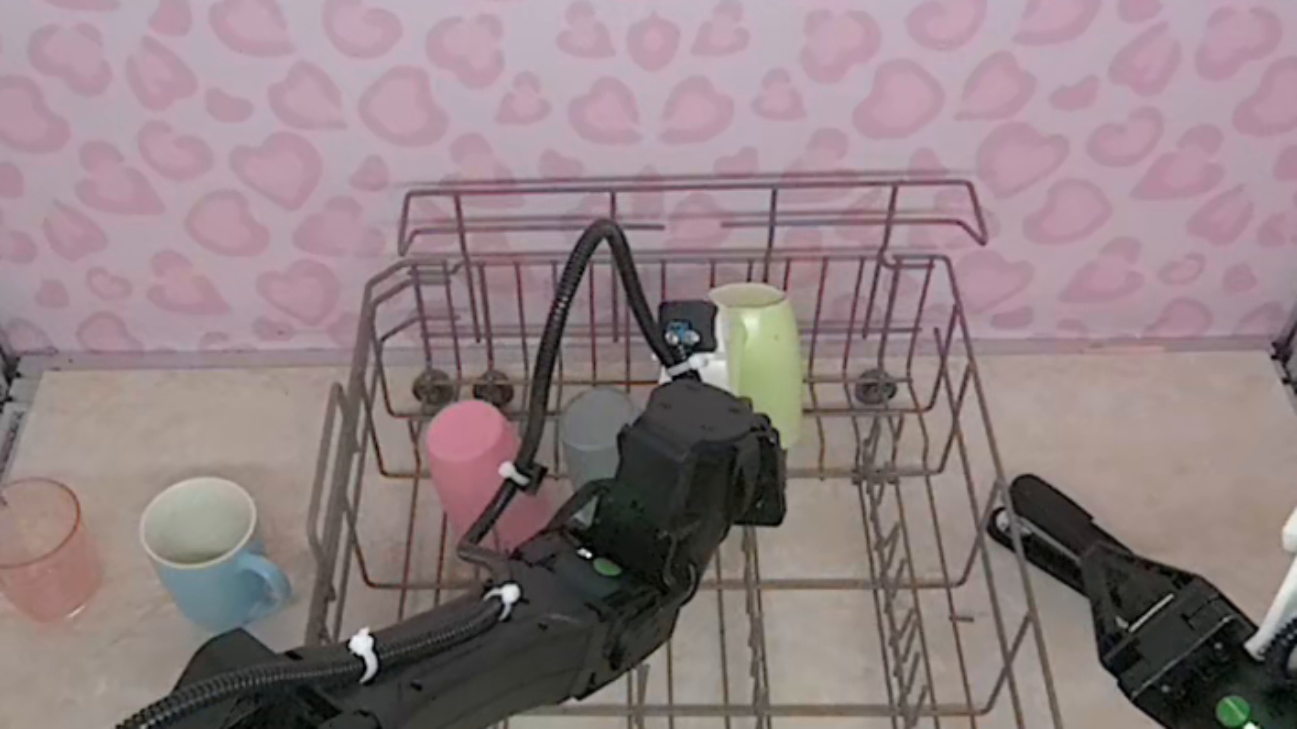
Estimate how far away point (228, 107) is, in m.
1.07
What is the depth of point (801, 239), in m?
1.19
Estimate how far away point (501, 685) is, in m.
0.64
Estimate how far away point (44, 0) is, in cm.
99.8
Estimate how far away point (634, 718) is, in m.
0.96
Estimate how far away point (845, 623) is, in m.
1.07
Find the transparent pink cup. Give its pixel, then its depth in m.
(52, 550), 0.991 m
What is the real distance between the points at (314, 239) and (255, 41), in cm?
18.5
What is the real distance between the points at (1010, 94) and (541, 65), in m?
0.37
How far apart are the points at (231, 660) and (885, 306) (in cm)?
71.0
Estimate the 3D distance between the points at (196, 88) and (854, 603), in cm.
64.7
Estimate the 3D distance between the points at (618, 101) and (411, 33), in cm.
16.9
